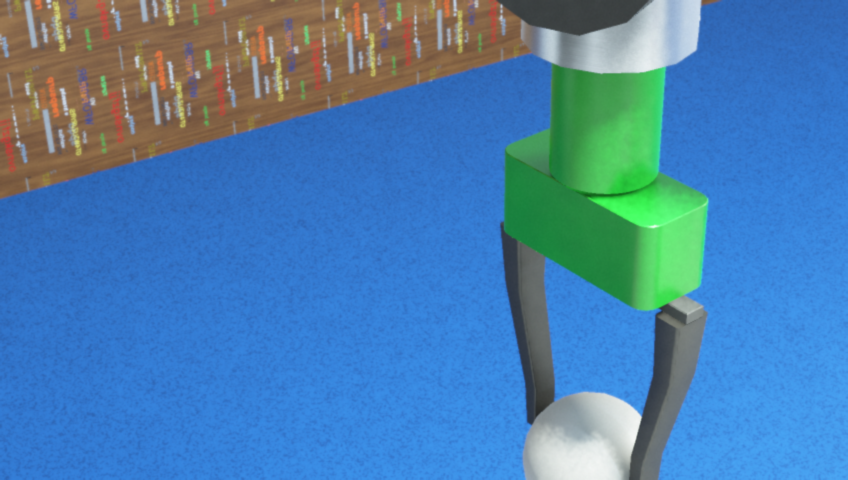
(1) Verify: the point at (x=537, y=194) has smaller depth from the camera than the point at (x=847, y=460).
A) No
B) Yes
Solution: B)
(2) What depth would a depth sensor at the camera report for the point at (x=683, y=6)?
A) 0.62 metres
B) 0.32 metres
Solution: A)
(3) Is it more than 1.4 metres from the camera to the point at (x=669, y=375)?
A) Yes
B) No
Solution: B)
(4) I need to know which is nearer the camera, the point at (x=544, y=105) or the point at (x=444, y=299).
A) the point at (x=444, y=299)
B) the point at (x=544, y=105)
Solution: A)
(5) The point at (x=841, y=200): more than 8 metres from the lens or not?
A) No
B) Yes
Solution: A)
